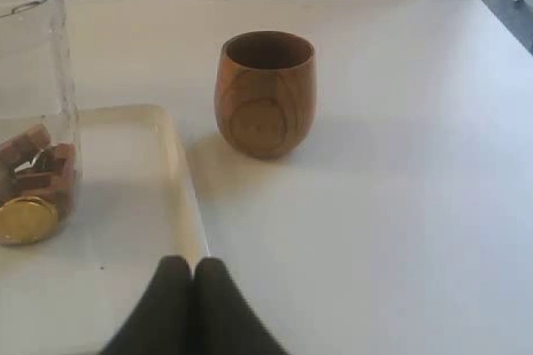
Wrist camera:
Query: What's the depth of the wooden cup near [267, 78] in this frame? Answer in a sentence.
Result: It's roughly 404 millimeters from the lens.
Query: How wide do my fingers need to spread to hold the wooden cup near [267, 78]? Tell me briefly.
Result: Best guess: 75 millimeters.
